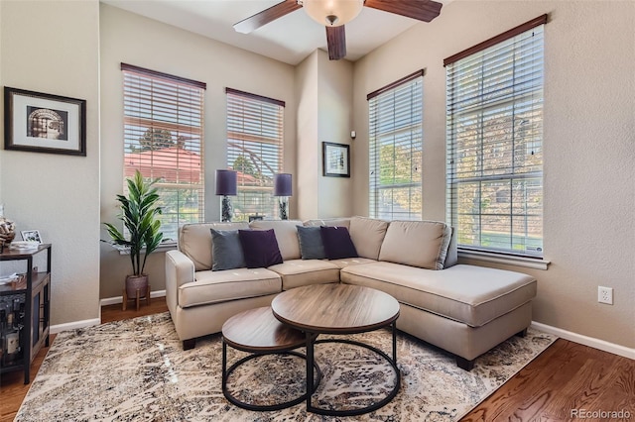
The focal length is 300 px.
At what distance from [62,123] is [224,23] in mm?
2015

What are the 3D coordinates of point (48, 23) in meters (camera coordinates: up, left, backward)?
(1.53, 2.19, -2.47)

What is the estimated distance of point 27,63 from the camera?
7.93 ft

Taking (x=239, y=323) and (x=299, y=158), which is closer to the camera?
(x=239, y=323)

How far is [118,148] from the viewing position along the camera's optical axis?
329cm

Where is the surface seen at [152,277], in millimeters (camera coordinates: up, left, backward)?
(-772, 1904, -3504)

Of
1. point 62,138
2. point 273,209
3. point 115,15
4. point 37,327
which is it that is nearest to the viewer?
point 37,327

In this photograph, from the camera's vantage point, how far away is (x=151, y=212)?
10.0ft

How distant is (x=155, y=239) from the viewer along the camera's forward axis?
3.13 m

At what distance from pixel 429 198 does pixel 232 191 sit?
88.2 inches

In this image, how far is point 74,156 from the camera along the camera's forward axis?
259cm

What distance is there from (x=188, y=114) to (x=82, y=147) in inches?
52.7

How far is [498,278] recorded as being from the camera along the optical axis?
2297 mm

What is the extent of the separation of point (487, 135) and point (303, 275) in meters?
2.23

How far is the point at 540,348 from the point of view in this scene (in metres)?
2.25

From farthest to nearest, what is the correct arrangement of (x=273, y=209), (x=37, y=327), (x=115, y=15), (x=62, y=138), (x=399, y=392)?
(x=273, y=209)
(x=115, y=15)
(x=62, y=138)
(x=37, y=327)
(x=399, y=392)

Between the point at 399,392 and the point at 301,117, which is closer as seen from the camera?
the point at 399,392

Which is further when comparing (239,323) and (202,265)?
(202,265)

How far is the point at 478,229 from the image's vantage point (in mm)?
3016

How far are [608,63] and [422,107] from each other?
63.0 inches

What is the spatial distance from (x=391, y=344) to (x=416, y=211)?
69.6 inches

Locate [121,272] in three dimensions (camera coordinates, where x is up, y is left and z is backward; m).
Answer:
(-0.68, 2.15, -3.33)

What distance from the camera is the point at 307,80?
169 inches
